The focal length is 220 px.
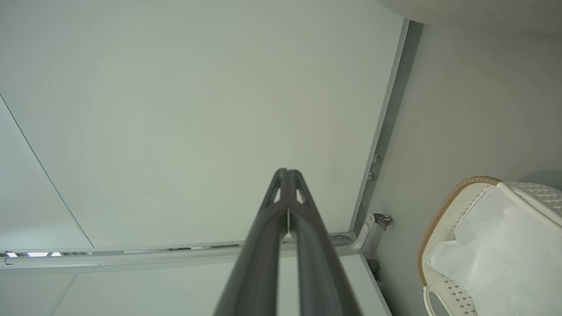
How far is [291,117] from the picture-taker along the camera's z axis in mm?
707

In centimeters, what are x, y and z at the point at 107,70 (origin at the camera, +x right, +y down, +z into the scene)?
(-47.7, -24.0, 58.1)

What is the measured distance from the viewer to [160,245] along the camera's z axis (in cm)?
96.4

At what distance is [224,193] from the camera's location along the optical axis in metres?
0.839

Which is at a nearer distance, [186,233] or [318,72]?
[318,72]

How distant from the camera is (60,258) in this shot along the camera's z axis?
0.787 m

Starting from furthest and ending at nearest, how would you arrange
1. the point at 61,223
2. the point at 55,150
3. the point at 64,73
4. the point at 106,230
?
1. the point at 106,230
2. the point at 61,223
3. the point at 55,150
4. the point at 64,73

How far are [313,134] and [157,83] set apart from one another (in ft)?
1.659

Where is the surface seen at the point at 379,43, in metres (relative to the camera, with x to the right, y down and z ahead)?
(0.285, -0.326, 0.606)

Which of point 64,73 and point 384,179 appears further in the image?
point 384,179

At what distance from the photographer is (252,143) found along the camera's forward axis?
745mm

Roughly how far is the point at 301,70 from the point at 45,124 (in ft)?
2.635

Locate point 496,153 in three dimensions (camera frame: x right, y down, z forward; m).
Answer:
(0.456, -0.008, 0.434)

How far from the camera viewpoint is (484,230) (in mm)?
392

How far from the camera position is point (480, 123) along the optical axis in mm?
467

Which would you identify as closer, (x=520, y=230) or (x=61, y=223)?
(x=520, y=230)

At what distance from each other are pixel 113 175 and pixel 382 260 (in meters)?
1.082

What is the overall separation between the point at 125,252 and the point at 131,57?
0.796 meters

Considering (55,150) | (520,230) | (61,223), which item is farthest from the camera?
(61,223)

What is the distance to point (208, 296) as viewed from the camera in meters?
0.738

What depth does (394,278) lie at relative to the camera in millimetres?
793

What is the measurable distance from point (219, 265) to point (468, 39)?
3.410ft

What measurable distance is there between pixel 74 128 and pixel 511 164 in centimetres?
113.0
